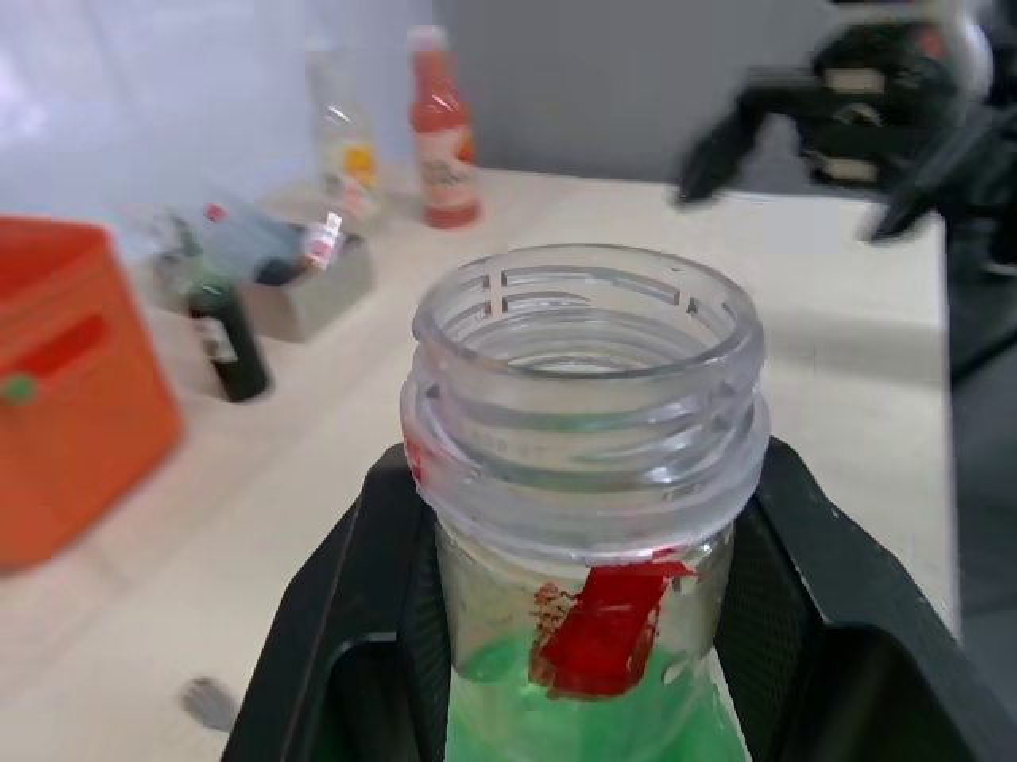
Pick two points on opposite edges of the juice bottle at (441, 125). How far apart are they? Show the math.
Actual size ≈ 6.0 cm
Edges: (413, 130), (468, 122)
Size in the image = sqrt((468 - 413)^2 + (130 - 122)^2) = 56 px
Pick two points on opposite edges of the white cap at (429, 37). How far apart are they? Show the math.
Actual size ≈ 3.8 cm
Edges: (409, 39), (447, 36)
Size in the image = sqrt((447 - 409)^2 + (39 - 36)^2) = 38 px
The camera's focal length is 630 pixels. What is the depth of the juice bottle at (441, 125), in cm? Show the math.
Depth = focal length * actual size / size in the image = 630 * 6.0 / 56 = 67.5 cm
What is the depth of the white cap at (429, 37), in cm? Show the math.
Depth = focal length * actual size / size in the image = 630 * 3.8 / 38 = 63.0 cm
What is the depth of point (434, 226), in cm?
69.3
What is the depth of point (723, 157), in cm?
27.8
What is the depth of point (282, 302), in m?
0.504
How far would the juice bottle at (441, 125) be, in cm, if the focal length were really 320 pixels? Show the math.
Depth = focal length * actual size / size in the image = 320 * 6.0 / 56 = 34.3 cm
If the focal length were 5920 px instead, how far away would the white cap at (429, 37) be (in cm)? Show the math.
Depth = focal length * actual size / size in the image = 5920 * 3.8 / 38 = 592.0 cm
